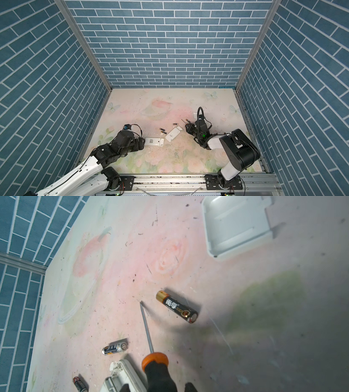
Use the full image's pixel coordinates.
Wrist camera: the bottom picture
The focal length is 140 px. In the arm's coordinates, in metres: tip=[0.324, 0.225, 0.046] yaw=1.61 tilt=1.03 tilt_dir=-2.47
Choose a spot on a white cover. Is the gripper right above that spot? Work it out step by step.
White cover: pixel (236, 218)
Going straight down, the gripper lands at: (180, 383)
Error right in the picture ≈ 0.059 m
Error up in the picture ≈ 0.113 m
Picture right, in the arm's axes = (cos(yaw), sin(yaw)) = (cos(1.61), sin(1.61)) = (-0.039, 0.999)
Picture up, in the arm's axes = (-sin(yaw), cos(yaw)) = (-0.999, -0.039)
Move = error right × picture right + error up × picture up = 0.059 × (-0.039, 0.999) + 0.113 × (-0.999, -0.039) = (-0.115, 0.055) m
New position = tip + move = (0.324, 0.225) + (-0.115, 0.055) = (0.209, 0.280) m
Distance to move = √((-0.115)² + 0.055²) = 0.127 m
Lined up (within 0.02 m)? 0.127 ≥ 0.02, so no
